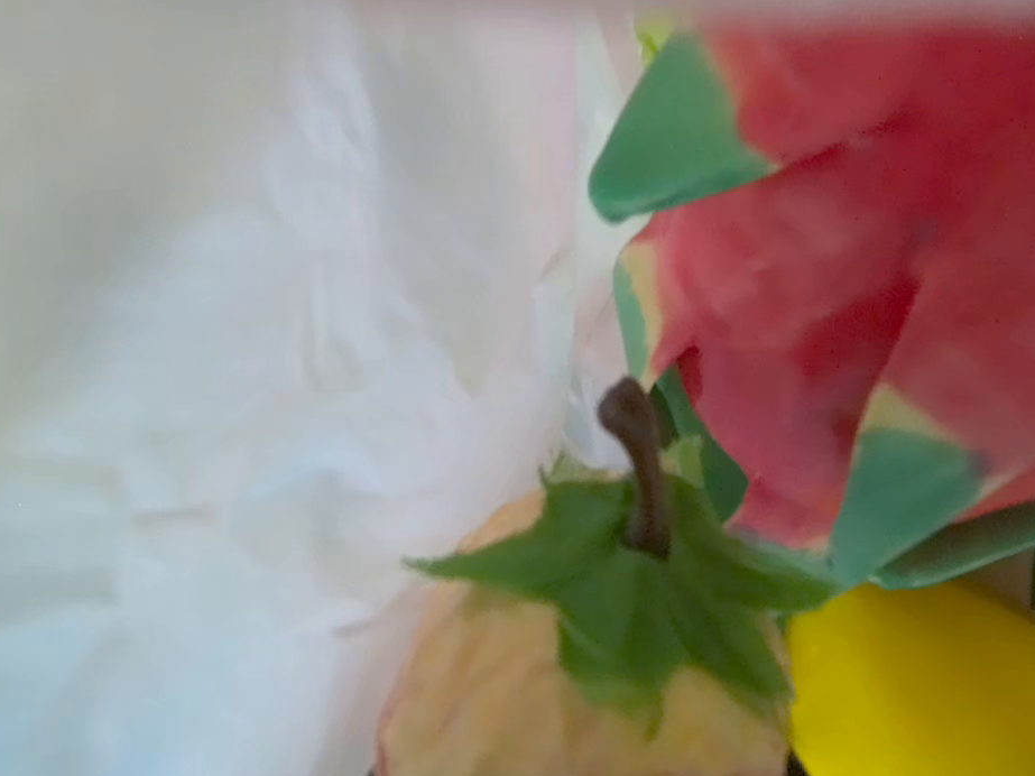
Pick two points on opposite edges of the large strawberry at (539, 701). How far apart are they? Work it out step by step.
Real size ≈ 3.6 cm
Edge pixels: (398, 679), (786, 740)
Size in the image = √((786 − 398)² + (740 − 679)²) = 393 px
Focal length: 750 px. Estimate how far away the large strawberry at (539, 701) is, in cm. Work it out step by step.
Depth = focal length × real size / size in the image = 750 × 3.6 / 393 = 6.9 cm
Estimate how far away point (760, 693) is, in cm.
6.8
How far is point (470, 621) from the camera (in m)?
0.07
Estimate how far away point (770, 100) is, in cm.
10.2
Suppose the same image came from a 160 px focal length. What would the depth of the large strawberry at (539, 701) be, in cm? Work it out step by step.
Depth = focal length × real size / size in the image = 160 × 3.6 / 393 = 1.5 cm
